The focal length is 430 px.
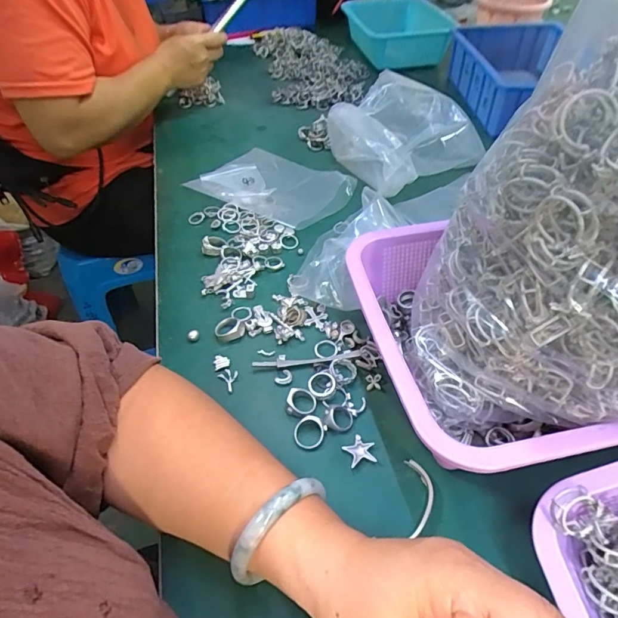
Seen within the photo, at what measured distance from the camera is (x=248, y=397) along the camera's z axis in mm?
363

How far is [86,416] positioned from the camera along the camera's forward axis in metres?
0.244

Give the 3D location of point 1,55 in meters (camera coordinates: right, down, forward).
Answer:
(-0.376, -0.310, 0.525)

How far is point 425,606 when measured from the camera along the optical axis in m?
0.182

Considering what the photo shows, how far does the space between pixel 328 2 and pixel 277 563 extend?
56.76 inches

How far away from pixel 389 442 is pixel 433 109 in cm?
47.0

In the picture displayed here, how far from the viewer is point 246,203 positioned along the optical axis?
54.1 centimetres

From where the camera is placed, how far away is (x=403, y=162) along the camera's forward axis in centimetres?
52.5

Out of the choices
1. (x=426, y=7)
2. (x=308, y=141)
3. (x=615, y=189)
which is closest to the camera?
(x=615, y=189)

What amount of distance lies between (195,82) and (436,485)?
724 millimetres

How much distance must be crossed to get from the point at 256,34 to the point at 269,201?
2.281 ft

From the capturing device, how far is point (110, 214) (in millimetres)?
822

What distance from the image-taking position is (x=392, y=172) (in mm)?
515

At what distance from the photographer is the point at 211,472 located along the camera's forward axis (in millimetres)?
251

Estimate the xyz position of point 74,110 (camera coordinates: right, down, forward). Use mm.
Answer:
(-308, -261, 564)

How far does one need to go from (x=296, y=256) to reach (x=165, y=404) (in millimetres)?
253

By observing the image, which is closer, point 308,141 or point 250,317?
point 250,317

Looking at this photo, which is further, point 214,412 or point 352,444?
point 352,444

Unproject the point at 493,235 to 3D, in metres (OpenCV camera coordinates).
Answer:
(0.104, -0.041, 0.243)

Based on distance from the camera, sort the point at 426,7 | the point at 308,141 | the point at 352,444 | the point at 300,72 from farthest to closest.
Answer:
the point at 426,7
the point at 300,72
the point at 308,141
the point at 352,444

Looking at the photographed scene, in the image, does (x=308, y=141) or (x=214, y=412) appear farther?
(x=308, y=141)

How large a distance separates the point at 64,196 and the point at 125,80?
0.225 meters

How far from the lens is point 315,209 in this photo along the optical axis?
52.8 cm
